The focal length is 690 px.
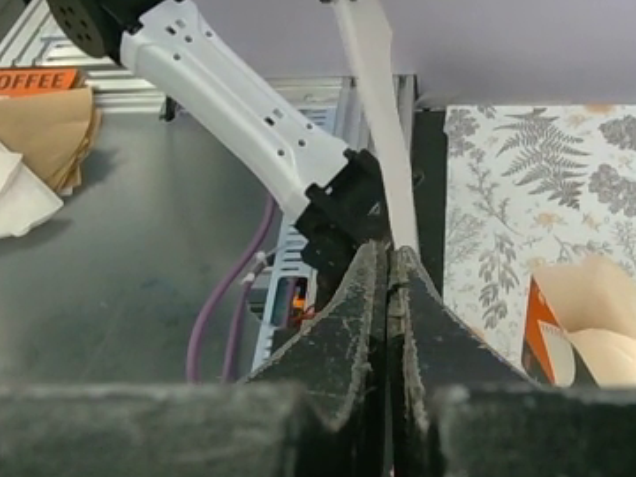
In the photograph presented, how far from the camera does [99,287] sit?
2.298 ft

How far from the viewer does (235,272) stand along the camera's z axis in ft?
2.234

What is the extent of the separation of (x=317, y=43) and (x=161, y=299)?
35.3cm

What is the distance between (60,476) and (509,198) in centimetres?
69.4

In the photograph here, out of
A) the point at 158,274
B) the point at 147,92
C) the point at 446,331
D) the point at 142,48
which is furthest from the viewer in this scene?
the point at 147,92

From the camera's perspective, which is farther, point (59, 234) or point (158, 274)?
point (59, 234)

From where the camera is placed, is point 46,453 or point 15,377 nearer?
point 46,453

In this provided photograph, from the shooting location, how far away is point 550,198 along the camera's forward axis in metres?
0.686

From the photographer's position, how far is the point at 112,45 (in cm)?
53.5

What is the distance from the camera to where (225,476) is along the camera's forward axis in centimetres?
3.3

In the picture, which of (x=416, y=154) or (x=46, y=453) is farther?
(x=416, y=154)

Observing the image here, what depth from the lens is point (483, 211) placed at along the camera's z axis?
69.0cm

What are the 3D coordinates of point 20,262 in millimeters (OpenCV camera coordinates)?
(-298, 22, 737)

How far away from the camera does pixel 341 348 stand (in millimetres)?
92

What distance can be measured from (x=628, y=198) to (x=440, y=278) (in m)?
0.213

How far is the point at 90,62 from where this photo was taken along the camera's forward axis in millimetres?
947

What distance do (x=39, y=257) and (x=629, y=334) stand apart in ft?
1.862

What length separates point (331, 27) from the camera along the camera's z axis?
80.1 centimetres

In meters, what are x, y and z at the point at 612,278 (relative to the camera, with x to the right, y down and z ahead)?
(0.211, 0.029, 0.480)

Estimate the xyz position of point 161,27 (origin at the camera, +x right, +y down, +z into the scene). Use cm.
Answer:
(-11.8, -16.1, 53.0)

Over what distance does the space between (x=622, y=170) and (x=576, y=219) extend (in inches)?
3.49

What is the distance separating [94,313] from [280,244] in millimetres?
183

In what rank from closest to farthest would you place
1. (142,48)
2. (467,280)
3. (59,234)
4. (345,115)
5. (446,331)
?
(446,331) < (142,48) < (467,280) < (59,234) < (345,115)
